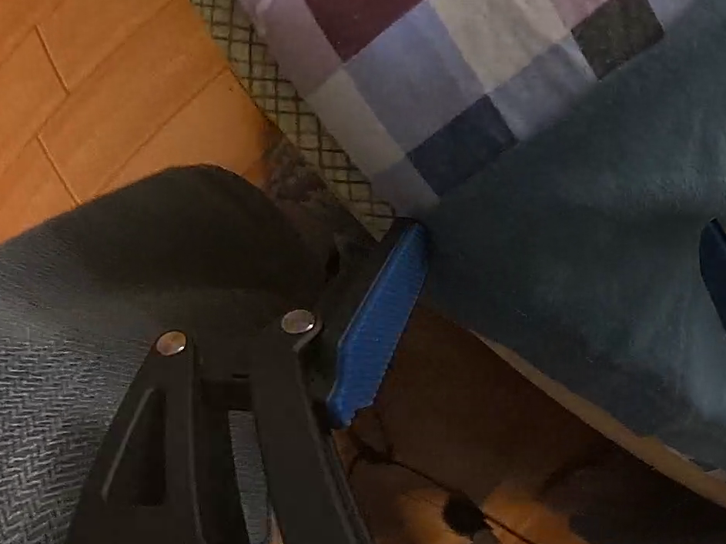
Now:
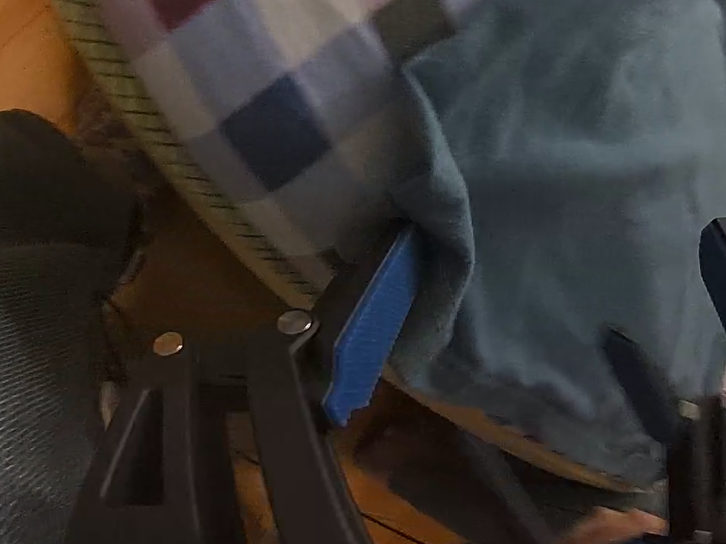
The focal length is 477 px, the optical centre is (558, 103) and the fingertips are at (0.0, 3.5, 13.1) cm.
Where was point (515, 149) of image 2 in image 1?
out of view
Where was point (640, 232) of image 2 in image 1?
out of view
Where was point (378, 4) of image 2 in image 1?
[579, 16]
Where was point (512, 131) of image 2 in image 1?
out of view
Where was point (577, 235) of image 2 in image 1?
out of view
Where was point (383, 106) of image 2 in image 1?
[597, 129]
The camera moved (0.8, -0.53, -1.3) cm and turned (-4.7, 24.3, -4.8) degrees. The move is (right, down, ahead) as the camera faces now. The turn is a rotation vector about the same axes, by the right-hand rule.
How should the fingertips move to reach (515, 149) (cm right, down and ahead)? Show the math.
In image 1: out of view, so can't triangulate
Estimated depth ~ 15.7 cm
Right of the camera = (x - centre x) * depth / focal length = (515 - 558) * 15.7 / 477 = -1.4 cm
Down from the camera = (y - centre y) * depth / focal length = (149 - 103) * 15.7 / 477 = 1.5 cm
Offset = (right, down, depth) - fingertips = (-1.4, 1.5, 15.7) - (0.0, 3.5, 13.1) = (-1.4, -2.0, 2.6) cm
Is that point where the fingertips would close? no
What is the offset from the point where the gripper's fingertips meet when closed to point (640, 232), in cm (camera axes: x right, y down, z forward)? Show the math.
In image 1: out of view, so can't triangulate
Estimated depth ~ 23.0 cm
Right of the camera ~ 4.1 cm
Down from the camera ~ 6.5 cm
Offset = (right, down, depth) - fingertips = (4.1, 6.5, 23.0) - (0.0, 3.5, 13.1) = (4.1, 3.0, 9.9) cm
Is that point where the fingertips would close? no
